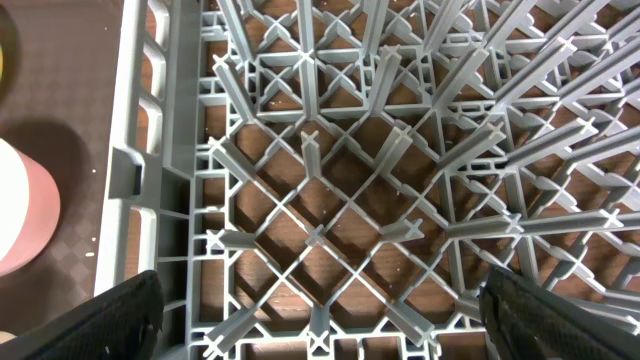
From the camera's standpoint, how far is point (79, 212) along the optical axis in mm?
270

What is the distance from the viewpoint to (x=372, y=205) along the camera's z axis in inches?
10.48

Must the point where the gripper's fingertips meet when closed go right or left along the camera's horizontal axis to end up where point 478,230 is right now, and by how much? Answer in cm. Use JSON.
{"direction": "right", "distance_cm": 11.0}

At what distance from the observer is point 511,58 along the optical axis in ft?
0.917

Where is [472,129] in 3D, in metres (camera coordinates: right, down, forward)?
(0.129, -0.041, 0.268)

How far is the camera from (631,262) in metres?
0.243

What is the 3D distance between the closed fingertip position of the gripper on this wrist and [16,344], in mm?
65

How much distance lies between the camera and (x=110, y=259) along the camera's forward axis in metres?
0.164

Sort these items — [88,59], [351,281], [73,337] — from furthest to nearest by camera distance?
[88,59], [351,281], [73,337]

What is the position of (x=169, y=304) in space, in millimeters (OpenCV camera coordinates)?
(-42, 36, 93)

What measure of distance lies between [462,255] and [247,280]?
0.562ft

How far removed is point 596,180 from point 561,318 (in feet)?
0.882

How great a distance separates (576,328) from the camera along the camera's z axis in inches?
2.40

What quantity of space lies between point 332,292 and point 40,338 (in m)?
0.214

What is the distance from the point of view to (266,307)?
25.3 centimetres

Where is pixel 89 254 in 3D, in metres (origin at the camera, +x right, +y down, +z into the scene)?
(-0.186, 0.062, 0.262)

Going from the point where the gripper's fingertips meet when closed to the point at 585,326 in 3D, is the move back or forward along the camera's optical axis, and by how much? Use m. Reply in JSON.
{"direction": "back", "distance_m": 0.034}

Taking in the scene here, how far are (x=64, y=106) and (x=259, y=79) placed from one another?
0.595ft

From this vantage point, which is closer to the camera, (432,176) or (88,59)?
(432,176)

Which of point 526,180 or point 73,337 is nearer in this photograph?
point 73,337

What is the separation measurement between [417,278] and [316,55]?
20.2 cm

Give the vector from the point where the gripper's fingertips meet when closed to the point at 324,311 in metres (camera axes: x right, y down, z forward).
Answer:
(0.006, 0.065, 0.148)

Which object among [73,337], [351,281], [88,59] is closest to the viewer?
[73,337]

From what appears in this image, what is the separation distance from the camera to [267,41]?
0.935 ft

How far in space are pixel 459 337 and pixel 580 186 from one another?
160 millimetres

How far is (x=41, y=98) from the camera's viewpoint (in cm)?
29.4
